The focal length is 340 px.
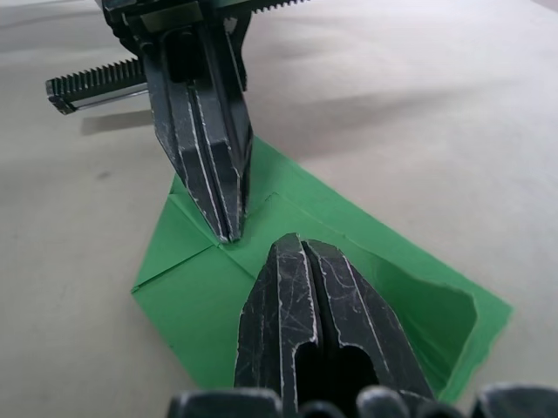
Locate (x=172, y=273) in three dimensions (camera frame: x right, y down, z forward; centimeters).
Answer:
(-3.3, 2.0, 10.4)

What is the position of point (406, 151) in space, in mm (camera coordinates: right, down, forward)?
(52, -23, 139)

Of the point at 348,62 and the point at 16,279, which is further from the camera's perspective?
the point at 348,62

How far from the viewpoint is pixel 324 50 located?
0.194 metres

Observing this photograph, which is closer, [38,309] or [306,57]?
[38,309]

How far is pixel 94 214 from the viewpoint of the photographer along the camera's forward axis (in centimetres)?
11.7

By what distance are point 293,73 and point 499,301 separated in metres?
0.138

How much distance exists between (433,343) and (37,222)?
0.129m

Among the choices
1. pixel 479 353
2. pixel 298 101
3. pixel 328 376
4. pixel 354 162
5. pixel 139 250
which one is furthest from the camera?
pixel 298 101

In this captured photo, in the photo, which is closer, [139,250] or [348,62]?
[139,250]

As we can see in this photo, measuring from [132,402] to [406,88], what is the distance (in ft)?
0.551

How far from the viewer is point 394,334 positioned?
6.2cm

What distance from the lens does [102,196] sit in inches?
4.80

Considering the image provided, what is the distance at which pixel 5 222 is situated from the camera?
0.115 metres

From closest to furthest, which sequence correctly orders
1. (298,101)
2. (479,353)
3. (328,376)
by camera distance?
(328,376) → (479,353) → (298,101)

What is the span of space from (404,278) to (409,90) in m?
0.105

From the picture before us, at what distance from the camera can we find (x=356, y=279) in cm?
7.3

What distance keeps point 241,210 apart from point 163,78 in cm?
5.4

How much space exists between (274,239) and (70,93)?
10.5 centimetres

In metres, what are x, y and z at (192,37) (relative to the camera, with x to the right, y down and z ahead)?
(-0.031, -0.059, 0.119)

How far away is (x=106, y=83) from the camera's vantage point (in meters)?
0.138

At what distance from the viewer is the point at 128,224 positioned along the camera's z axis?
0.114 metres

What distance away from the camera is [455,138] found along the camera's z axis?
142mm
